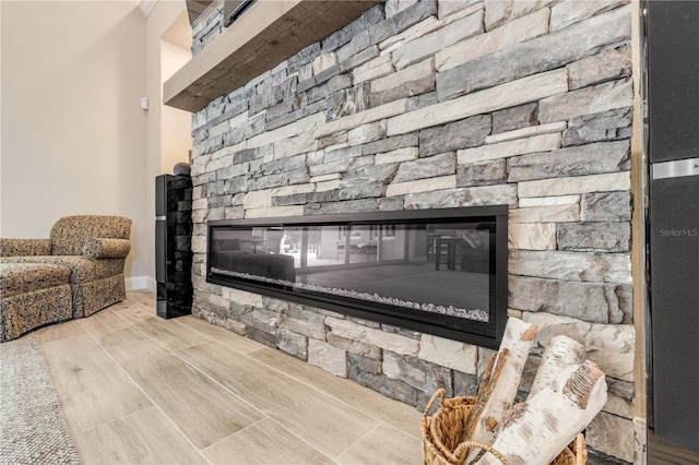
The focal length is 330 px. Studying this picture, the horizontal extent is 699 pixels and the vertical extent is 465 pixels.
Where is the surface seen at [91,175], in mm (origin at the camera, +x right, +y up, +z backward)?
(-2651, 589, -3438)

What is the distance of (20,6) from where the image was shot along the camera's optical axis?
303 cm

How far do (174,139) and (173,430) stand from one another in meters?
3.17

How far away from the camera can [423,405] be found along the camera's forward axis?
1.26 m

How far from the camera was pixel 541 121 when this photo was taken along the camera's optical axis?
1.02 metres

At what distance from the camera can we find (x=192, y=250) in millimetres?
2641

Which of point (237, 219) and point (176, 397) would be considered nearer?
point (176, 397)

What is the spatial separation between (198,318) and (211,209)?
85 centimetres

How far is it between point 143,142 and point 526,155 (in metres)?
4.04

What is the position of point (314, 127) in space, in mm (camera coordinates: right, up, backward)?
(-179, 533, -1692)

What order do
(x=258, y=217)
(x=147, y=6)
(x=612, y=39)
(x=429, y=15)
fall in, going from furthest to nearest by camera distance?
(x=147, y=6) → (x=258, y=217) → (x=429, y=15) → (x=612, y=39)

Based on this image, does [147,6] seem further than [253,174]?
Yes

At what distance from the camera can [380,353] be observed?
54.8 inches

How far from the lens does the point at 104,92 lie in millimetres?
3500

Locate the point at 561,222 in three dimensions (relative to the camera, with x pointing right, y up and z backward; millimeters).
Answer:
(619, 30, -976)

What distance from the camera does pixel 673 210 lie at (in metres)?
0.64

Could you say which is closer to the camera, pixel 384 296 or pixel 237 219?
pixel 384 296

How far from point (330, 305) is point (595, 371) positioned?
1.04m

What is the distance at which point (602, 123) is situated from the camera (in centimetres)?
92

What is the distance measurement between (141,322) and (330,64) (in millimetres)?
2190

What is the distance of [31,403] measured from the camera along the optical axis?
1291mm

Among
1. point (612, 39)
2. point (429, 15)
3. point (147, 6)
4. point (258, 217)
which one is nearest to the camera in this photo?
point (612, 39)

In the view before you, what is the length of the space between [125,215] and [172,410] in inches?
123
